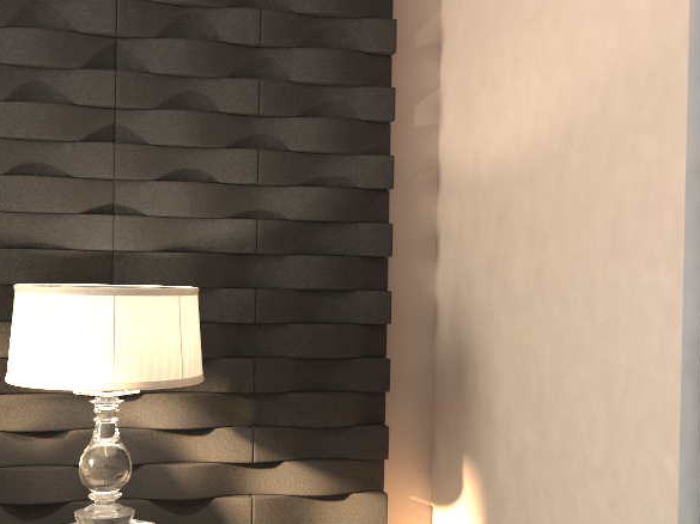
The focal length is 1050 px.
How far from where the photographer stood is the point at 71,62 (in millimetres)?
2905

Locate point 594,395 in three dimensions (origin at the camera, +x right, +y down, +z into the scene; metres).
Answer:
(0.49, 0.27, 2.10)

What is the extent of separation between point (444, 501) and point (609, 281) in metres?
1.25

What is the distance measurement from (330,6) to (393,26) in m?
0.19

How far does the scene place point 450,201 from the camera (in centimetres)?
308

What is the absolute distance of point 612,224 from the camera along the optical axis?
6.69 feet

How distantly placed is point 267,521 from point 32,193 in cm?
113

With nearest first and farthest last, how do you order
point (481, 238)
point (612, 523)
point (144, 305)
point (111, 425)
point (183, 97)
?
point (612, 523), point (144, 305), point (111, 425), point (481, 238), point (183, 97)

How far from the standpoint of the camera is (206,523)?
2.99 metres

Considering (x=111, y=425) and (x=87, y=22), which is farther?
(x=87, y=22)

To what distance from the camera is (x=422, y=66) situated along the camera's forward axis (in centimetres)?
321

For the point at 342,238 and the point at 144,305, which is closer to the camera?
the point at 144,305

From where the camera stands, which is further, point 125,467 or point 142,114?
point 142,114

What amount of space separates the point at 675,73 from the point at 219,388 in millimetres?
1654

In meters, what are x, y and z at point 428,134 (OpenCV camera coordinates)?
(0.24, -0.39, 3.21)

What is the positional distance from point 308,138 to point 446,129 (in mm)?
418

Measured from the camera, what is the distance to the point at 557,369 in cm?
228

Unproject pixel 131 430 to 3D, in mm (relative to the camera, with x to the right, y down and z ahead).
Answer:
(-611, 470, 2933)

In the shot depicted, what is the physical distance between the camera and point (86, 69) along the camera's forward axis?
2.91 m

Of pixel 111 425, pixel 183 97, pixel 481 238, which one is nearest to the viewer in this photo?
pixel 111 425

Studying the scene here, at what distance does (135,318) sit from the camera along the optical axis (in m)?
2.36

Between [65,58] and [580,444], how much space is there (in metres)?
1.73

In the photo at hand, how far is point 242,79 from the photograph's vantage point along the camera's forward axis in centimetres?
300
